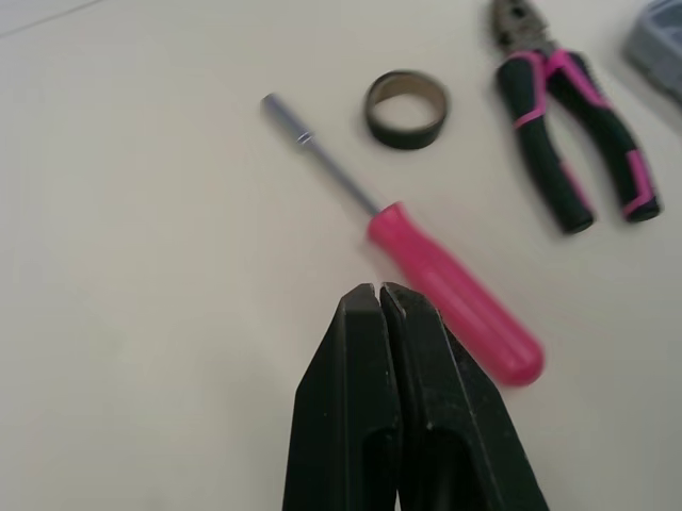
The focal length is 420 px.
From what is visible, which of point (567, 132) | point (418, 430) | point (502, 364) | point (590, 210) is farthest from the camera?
point (567, 132)

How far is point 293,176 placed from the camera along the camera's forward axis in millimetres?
203

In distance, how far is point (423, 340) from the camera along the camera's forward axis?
70mm

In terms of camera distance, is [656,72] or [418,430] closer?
[418,430]

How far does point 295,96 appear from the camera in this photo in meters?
0.223

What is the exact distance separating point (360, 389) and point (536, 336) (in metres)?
0.141

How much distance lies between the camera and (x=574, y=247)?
0.626 feet

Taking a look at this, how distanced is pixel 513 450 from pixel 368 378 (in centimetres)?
2.2

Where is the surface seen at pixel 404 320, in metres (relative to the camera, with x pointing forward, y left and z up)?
(0.074, -0.011, -0.011)

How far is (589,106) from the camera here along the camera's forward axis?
0.199m

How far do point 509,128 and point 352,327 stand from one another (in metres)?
0.184

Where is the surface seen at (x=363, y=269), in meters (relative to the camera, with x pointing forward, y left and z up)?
(0.185, -0.010, -0.005)

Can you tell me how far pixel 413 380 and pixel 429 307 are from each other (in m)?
0.019

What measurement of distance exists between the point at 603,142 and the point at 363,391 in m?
0.197

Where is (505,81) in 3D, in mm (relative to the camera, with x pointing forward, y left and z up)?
(205, -81, 88)

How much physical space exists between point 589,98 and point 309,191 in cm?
14.2

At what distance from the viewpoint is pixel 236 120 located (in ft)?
0.711

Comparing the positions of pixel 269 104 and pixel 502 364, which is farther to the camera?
pixel 269 104

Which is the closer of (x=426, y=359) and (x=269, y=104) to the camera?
(x=426, y=359)

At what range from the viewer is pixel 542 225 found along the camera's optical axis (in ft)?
0.637

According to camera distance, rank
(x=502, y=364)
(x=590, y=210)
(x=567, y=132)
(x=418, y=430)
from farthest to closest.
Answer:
1. (x=567, y=132)
2. (x=590, y=210)
3. (x=502, y=364)
4. (x=418, y=430)

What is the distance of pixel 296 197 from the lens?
19.9 centimetres

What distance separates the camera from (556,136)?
21.1 centimetres
